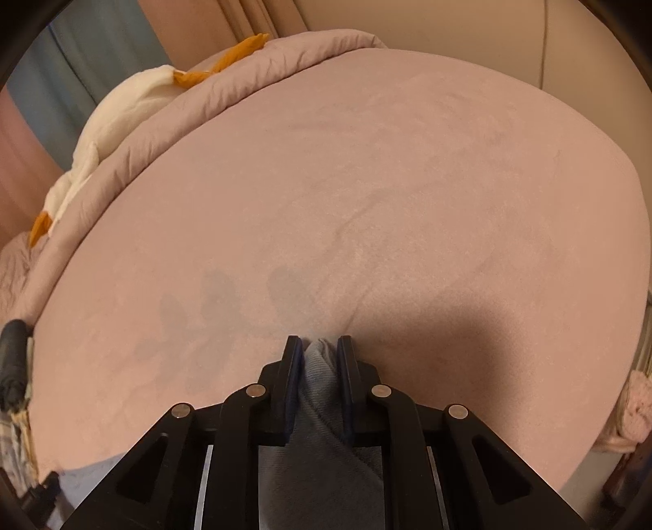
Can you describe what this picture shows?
A black two-fingered gripper holds a piece of grey-blue fabric over a bed with a pale pink sheet, with a white and orange plush toy lying at the far left edge.
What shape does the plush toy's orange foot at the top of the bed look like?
Flat and webbed, like a duck's foot
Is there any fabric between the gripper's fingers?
Yes, a piece of grey-blue fabric is between them.
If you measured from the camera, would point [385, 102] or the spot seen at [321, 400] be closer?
The spot seen at [321, 400].
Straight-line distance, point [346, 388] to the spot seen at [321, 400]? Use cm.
2.5 centimetres.
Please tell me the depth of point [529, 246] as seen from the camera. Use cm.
11.1 centimetres.
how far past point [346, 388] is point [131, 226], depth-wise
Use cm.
18.8 centimetres.
